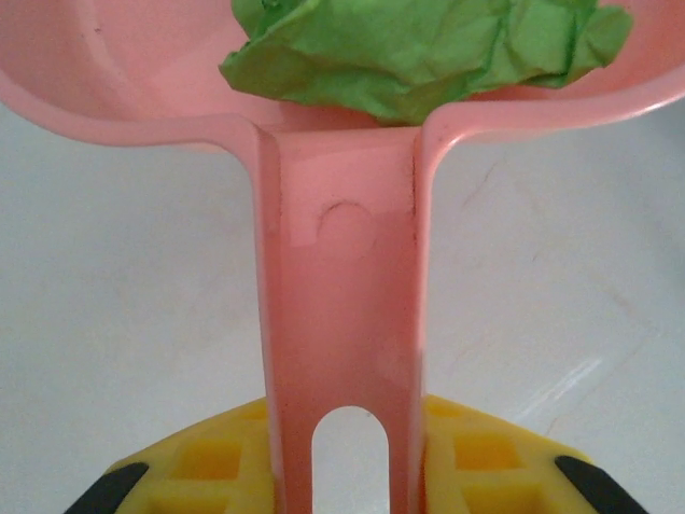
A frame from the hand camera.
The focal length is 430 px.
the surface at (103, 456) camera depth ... 23.1 centimeters.
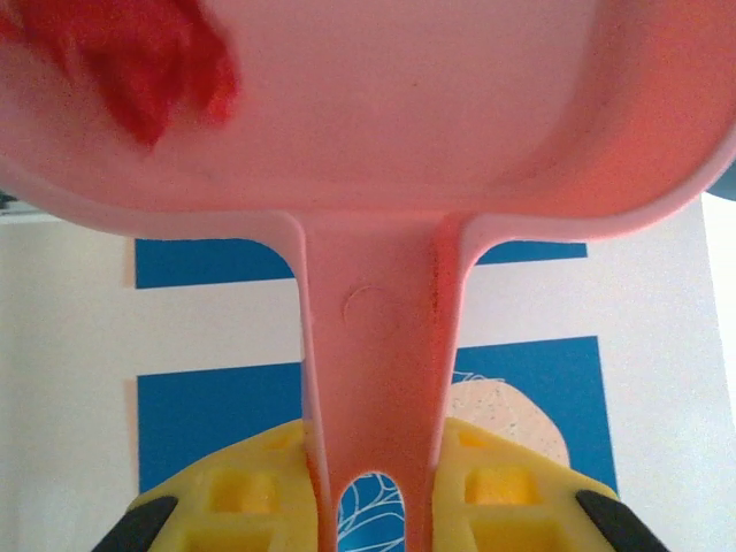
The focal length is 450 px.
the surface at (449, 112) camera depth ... 9.7 centimeters.
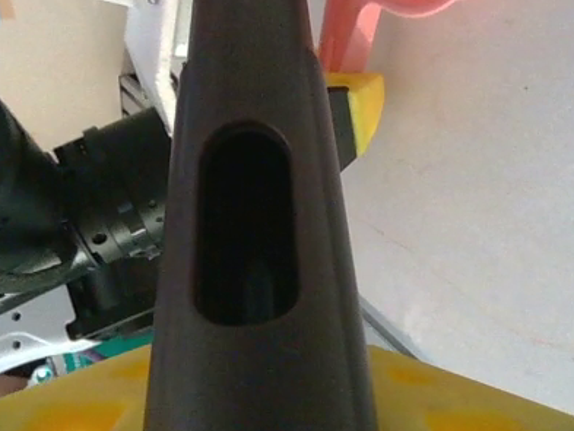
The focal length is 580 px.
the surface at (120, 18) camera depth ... 64.0 centimeters.
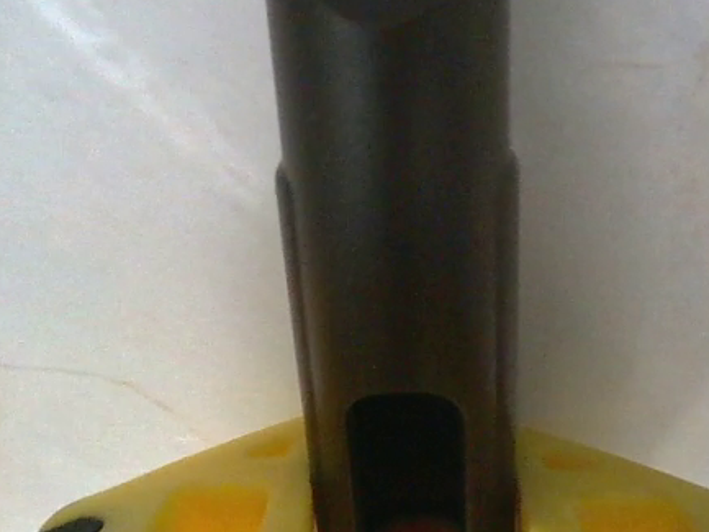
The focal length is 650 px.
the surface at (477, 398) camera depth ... 6.1 centimeters.
